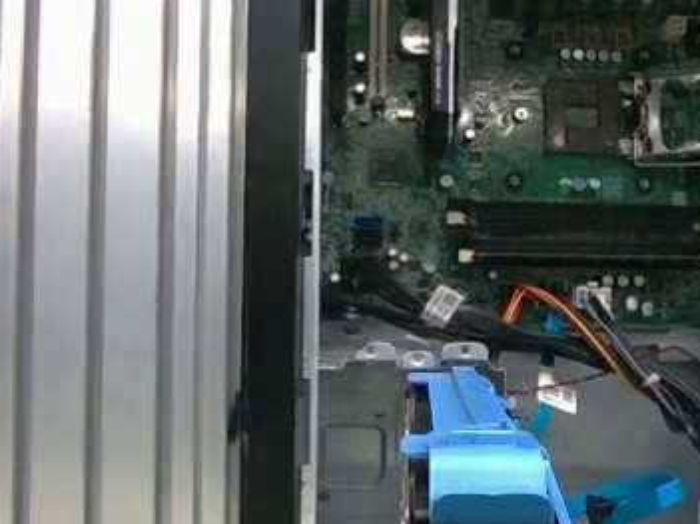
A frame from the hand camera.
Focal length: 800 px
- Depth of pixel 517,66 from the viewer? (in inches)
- Around 17.8 inches.
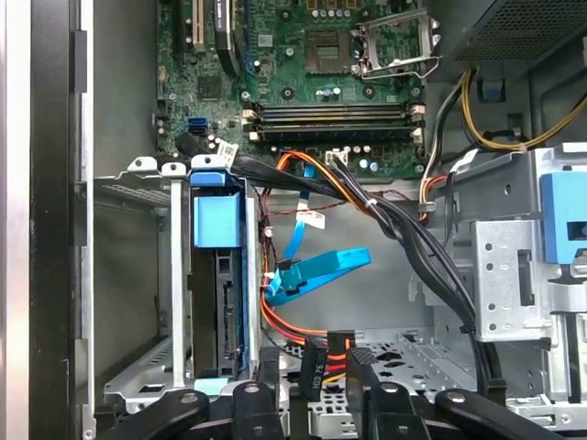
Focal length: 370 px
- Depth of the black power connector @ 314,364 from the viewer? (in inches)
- Around 6.5 inches.
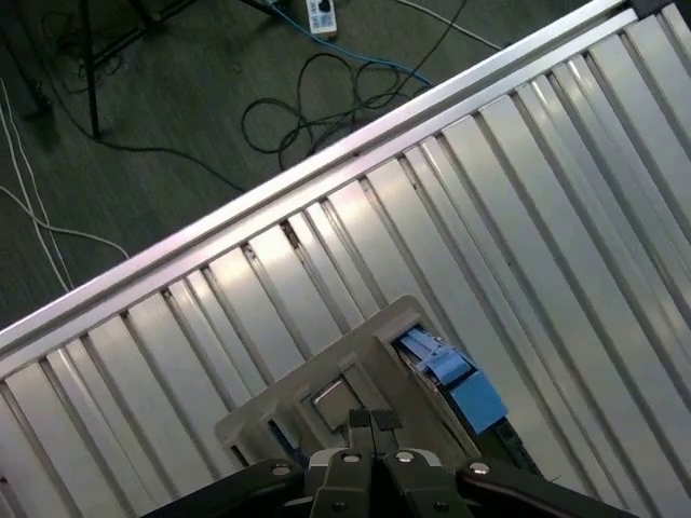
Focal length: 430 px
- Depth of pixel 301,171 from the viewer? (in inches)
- Around 14.9 inches.
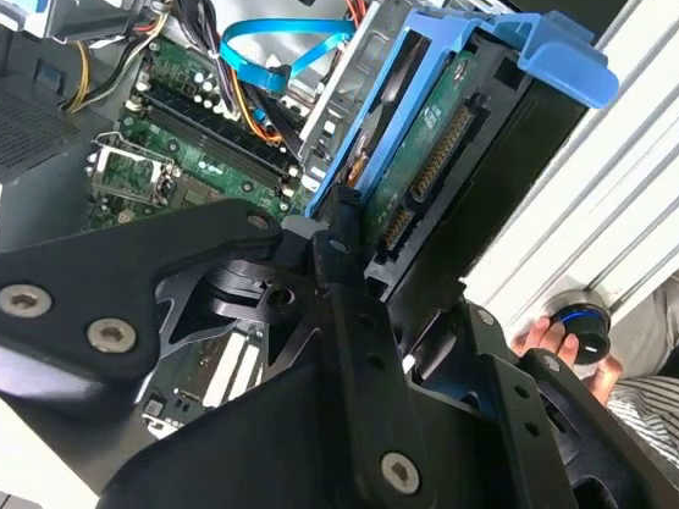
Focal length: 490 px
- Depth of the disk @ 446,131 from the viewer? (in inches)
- Around 4.5 inches.
